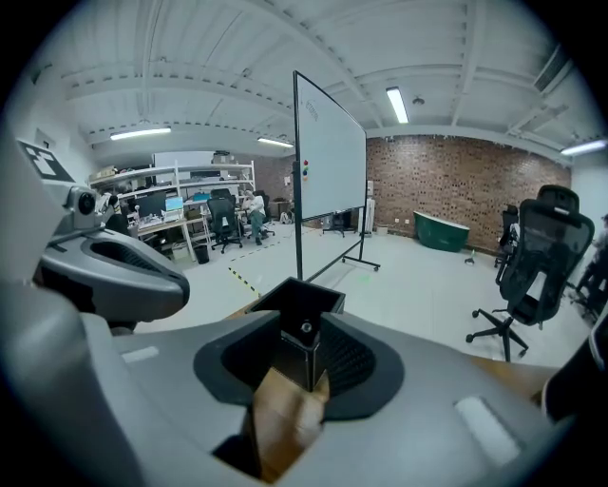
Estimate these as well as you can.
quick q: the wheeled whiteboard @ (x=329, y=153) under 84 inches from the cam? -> yes
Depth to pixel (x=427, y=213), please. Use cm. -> 268.2 centimeters
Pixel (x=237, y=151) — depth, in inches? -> 144.9 inches
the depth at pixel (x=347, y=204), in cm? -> 123.7 centimeters
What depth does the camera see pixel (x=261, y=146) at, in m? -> 4.094 meters
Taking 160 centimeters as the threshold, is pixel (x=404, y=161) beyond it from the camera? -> yes
